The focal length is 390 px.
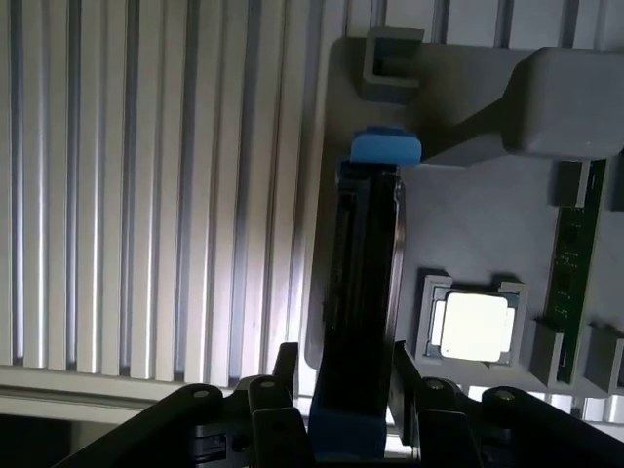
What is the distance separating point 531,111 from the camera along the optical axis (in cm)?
11.9

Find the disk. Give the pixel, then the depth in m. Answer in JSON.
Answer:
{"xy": [366, 283], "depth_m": 0.120}

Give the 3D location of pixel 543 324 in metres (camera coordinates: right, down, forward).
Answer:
(0.168, 0.061, 0.277)

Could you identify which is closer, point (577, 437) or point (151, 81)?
point (577, 437)

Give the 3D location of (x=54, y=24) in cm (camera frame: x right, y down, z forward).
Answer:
(-17.9, -14.9, 26.6)

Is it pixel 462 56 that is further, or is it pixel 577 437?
pixel 462 56

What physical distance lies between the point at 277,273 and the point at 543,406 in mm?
205

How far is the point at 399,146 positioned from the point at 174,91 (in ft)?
0.699

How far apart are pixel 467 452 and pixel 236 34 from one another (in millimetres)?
276

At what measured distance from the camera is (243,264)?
28.5 centimetres

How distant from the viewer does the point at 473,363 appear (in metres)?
0.280

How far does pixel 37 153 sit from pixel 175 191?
0.105 meters

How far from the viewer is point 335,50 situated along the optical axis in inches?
10.46

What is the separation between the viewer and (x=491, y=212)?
28.4 cm

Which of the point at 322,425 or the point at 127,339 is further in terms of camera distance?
the point at 127,339

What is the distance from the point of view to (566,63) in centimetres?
11.5

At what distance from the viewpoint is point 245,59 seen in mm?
267

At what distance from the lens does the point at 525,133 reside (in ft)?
0.397
